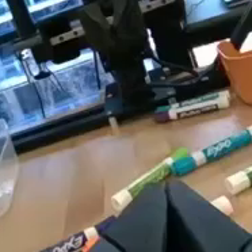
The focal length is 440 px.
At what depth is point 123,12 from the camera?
21.66 inches

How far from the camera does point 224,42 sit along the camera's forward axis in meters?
0.727

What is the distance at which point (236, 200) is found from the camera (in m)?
0.436

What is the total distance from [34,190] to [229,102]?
318 millimetres

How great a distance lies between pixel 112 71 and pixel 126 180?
25.7cm

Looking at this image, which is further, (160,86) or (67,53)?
(160,86)

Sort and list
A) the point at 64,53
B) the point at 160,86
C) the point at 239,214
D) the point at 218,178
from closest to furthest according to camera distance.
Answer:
1. the point at 239,214
2. the point at 218,178
3. the point at 64,53
4. the point at 160,86

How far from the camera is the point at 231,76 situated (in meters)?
0.633

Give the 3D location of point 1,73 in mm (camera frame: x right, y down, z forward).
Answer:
(-926, -390, 3278)

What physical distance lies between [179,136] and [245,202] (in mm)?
209

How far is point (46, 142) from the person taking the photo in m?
0.769

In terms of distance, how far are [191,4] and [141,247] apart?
3.717ft

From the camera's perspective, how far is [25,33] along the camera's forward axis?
1.103 metres

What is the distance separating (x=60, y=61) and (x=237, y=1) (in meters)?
0.586

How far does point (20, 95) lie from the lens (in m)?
3.114

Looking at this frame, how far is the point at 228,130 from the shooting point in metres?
0.587

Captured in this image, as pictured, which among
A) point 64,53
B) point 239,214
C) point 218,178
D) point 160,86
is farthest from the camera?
point 160,86

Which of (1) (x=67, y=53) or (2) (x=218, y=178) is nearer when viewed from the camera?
(2) (x=218, y=178)

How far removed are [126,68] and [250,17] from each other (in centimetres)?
21.7

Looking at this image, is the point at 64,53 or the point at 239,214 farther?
the point at 64,53

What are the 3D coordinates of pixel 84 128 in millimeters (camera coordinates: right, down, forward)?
(-72, 3, 764)

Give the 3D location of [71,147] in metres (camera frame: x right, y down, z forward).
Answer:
(-0.090, 0.034, 0.720)

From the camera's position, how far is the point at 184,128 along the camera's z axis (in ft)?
2.109
